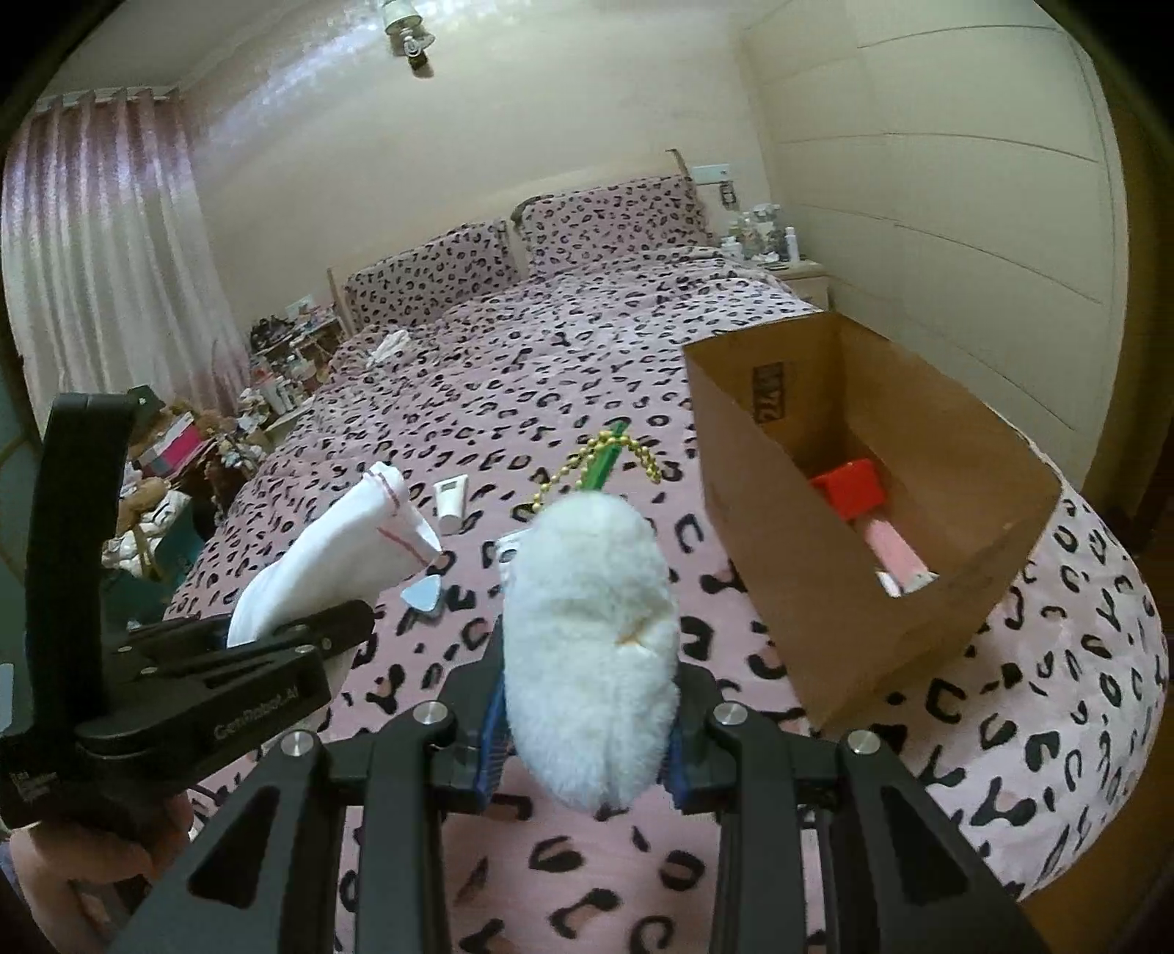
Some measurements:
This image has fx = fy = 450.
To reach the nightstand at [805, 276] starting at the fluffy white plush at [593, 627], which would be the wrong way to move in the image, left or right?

Left.

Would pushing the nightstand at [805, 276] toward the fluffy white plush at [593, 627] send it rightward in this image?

No.

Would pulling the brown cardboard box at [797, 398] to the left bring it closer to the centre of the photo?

Yes.

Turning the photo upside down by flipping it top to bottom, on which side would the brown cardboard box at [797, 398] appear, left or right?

Right.

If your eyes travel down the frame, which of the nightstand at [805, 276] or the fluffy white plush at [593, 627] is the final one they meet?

The fluffy white plush.

